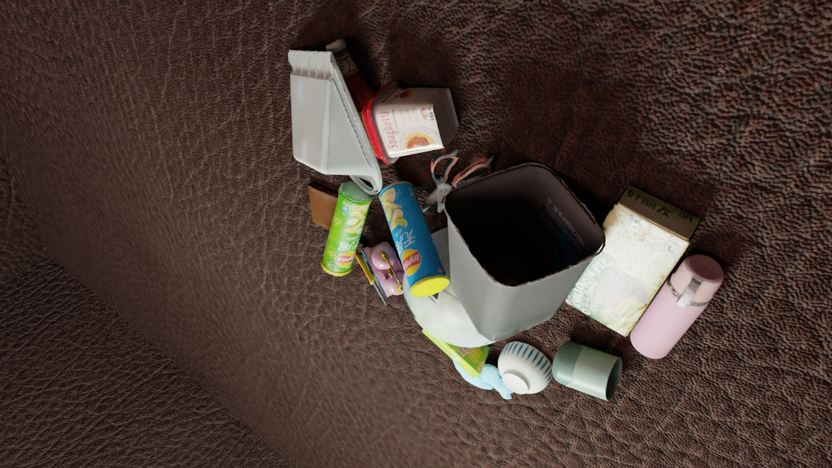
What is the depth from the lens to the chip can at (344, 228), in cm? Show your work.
Edges: (358, 185), (331, 274)
Real span across the view ≈ 19.7 cm
Apparent span = √((358 − 331)² + (274 − 185)²) = 93 px
Focal length ≈ 600 px
Depth = focal length × real span ÷ apparent span = 600 × 19.7 ÷ 93 = 127.1 cm
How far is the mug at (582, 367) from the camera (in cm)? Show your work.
Edges: (553, 358), (619, 380)
Real span across the view ≈ 13.0 cm
Apparent span = √((619 − 553)² + (380 − 358)²) = 70 px
Depth = focal length × real span ÷ apparent span = 600 × 13.0 ÷ 70 = 111.4 cm
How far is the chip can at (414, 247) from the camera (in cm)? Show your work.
Edges: (392, 184), (433, 295)
Real span across the view ≈ 21.5 cm
Apparent span = √((433 − 392)² + (295 − 184)²) = 118 px
Depth = focal length × real span ÷ apparent span = 600 × 21.5 ÷ 118 = 109.3 cm
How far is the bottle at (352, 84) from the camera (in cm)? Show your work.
Edges: (326, 45), (362, 119)
Real span across the view ≈ 14.4 cm
Apparent span = √((362 − 326)² + (119 − 45)²) = 82 px
Depth = focal length × real span ÷ apparent span = 600 × 14.4 ÷ 82 = 105.4 cm
